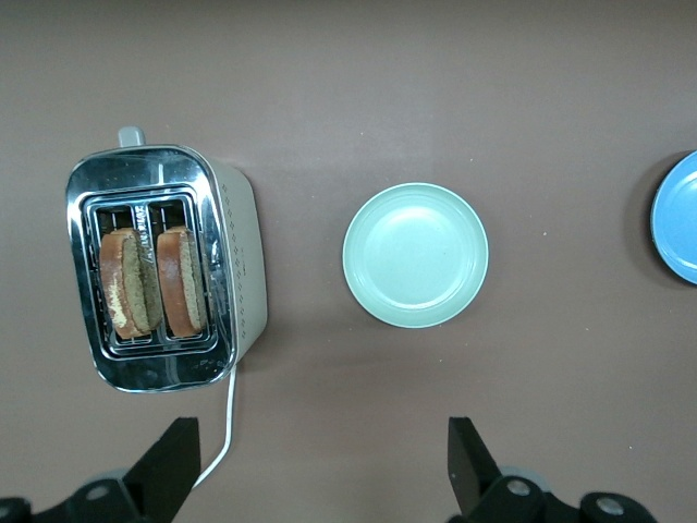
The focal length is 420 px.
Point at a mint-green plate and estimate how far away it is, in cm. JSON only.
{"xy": [415, 244], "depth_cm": 58.8}
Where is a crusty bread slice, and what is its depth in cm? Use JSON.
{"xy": [178, 256], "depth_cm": 37.9}
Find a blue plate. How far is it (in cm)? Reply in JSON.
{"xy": [673, 213], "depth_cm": 58.6}
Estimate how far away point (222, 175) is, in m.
0.45
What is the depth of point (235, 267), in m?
0.45
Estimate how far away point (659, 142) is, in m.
0.58
